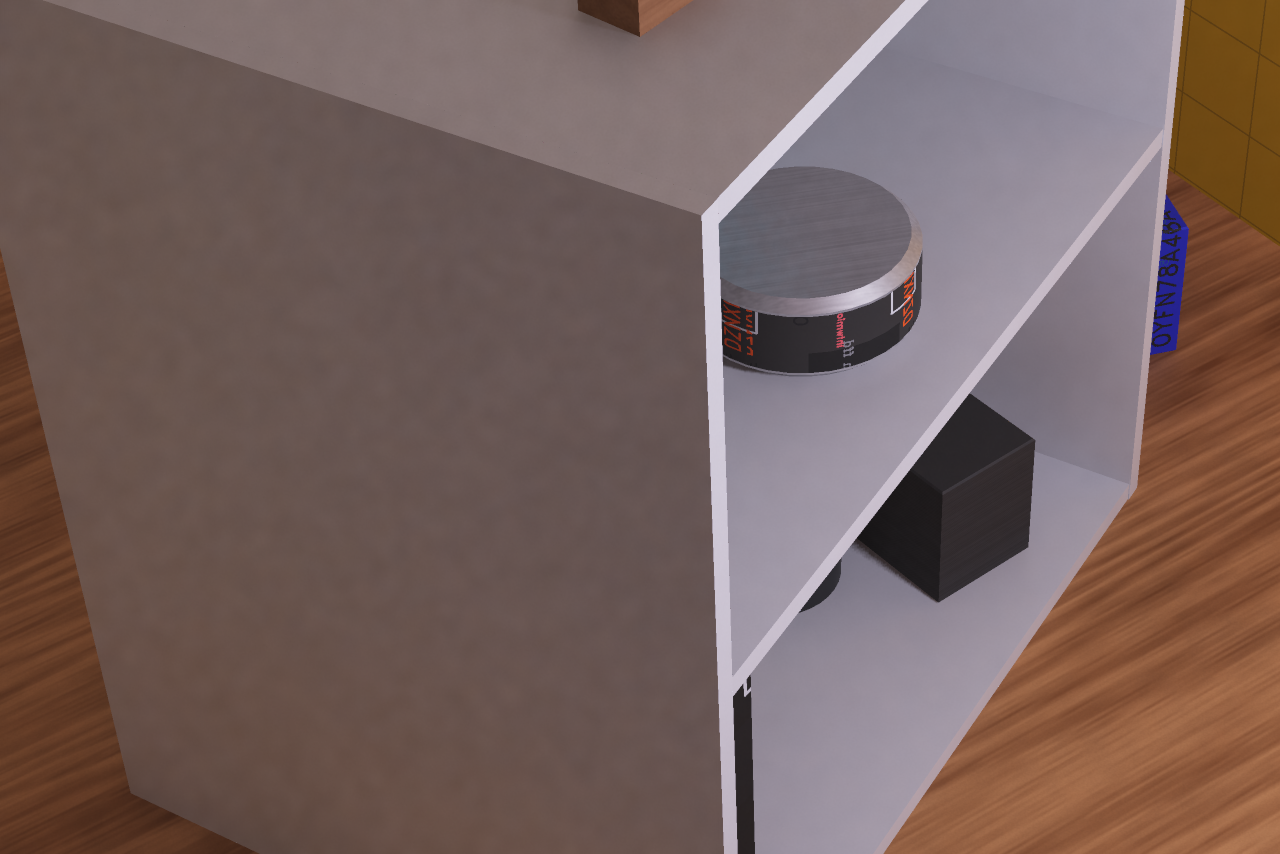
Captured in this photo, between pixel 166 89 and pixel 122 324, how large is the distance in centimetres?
11.2

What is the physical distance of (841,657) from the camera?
45.26 inches

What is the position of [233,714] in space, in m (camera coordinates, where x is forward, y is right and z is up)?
(1.044, -0.149, -0.106)

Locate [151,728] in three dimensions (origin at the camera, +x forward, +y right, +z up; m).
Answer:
(1.083, -0.186, -0.115)

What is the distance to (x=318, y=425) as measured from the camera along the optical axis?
2.979 ft

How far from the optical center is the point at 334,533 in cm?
93.9

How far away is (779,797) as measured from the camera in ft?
3.591

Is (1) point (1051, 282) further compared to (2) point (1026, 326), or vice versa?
(2) point (1026, 326)

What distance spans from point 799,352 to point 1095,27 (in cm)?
20.3

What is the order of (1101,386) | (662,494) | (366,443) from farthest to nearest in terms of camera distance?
(1101,386) > (366,443) > (662,494)

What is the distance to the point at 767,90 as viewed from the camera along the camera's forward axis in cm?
80.2

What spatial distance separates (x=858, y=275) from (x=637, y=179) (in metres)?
0.222

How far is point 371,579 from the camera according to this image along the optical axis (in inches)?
37.16

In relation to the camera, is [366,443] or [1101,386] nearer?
[366,443]

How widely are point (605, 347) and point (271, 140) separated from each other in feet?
0.390

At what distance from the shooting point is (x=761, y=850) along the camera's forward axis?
1.075 meters

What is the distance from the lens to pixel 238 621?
1.004m
